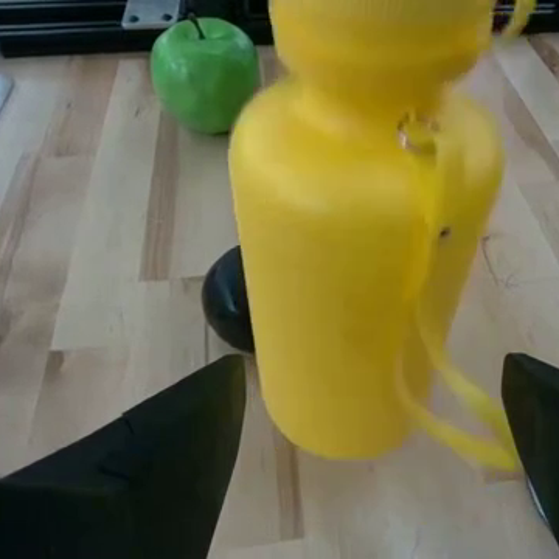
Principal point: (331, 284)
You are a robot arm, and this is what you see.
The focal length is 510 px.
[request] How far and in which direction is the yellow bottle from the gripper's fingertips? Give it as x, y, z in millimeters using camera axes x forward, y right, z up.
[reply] (0, -2, 47)
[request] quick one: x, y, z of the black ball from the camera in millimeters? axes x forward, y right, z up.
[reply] (250, -53, -6)
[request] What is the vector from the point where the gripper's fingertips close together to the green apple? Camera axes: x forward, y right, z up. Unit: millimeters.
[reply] (237, -97, 174)
